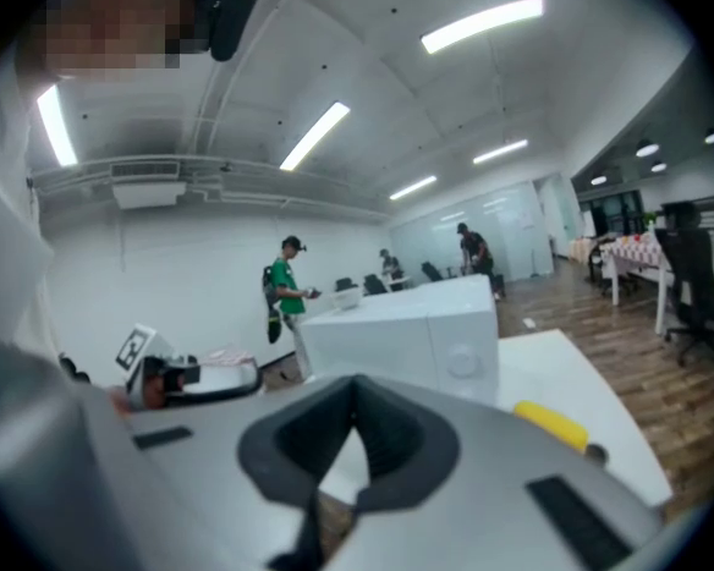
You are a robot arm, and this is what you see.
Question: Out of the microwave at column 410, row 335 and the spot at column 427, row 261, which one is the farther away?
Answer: the spot at column 427, row 261

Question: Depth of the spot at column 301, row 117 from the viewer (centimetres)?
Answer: 219.9 centimetres

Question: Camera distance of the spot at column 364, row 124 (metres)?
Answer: 2.748 metres

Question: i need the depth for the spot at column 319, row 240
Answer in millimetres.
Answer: 4099 millimetres

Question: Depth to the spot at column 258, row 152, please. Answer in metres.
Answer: 2.613 metres

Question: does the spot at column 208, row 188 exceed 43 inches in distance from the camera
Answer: yes

